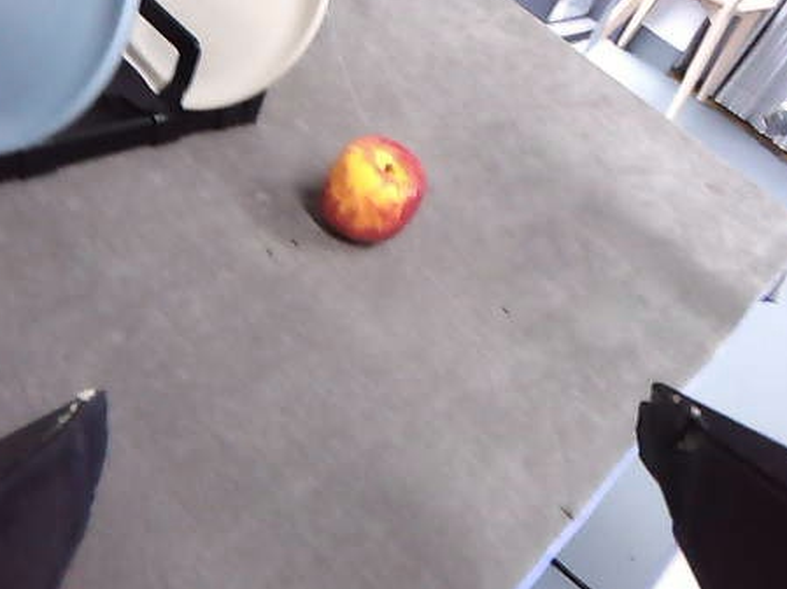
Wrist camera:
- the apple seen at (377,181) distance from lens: 54.4 cm.
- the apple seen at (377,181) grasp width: 6.5 cm.
